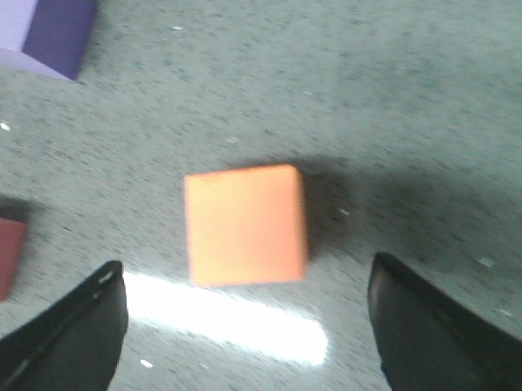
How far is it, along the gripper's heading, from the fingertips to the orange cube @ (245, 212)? About 10.8 cm
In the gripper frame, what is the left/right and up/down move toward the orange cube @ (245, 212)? Left 0.4 cm / down 2.9 cm
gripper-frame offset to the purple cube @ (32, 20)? Left 13.6 cm / up 6.6 cm / forward 18.3 cm
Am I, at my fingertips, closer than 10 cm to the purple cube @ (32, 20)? No
